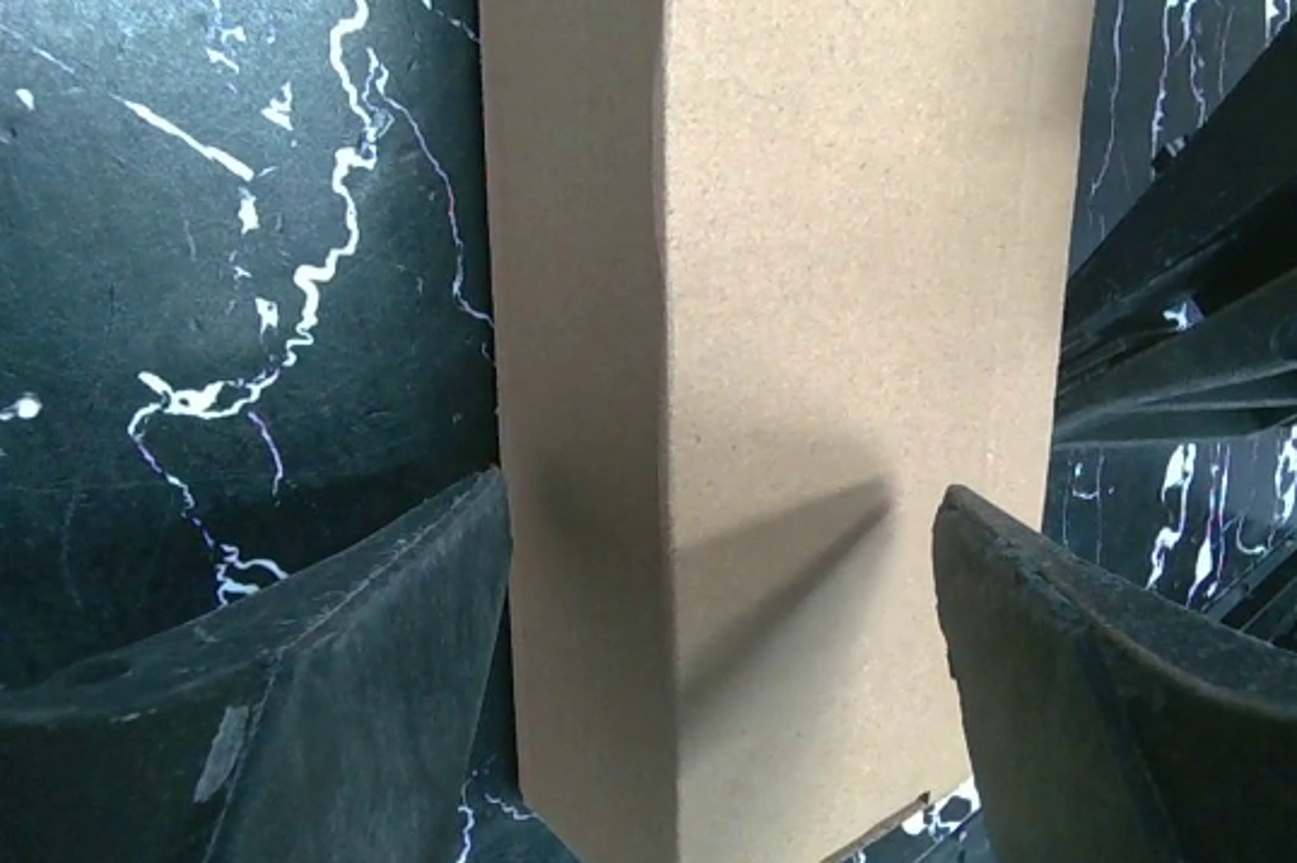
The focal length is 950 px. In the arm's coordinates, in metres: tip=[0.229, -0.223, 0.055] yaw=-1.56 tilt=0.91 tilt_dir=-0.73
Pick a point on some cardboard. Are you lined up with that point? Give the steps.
Cardboard: pixel (784, 27)
Going straight down, the gripper lands at: (715, 504)
Gap right in the image ≈ 0.000 m
Gap up in the image ≈ 0.070 m
Image right, in the arm's axes = (cos(yaw), sin(yaw)) = (cos(-1.56), sin(-1.56)) = (0.011, -1.000)
Image up, in the arm's axes = (-sin(yaw), cos(yaw)) = (1.000, 0.011)
Move = gap right × image right + gap up × image up = 0.000 × (0.011, -1.000) + 0.070 × (1.000, 0.011) = (0.070, 0.001) m
Target = tip + move = (0.229, -0.223) + (0.070, 0.001) = (0.299, -0.222) m
Length of the move = √(0.070² + 0.001²) = 0.070 m
Lined up (within 0.02 m)? 0.070 ≥ 0.02, so no
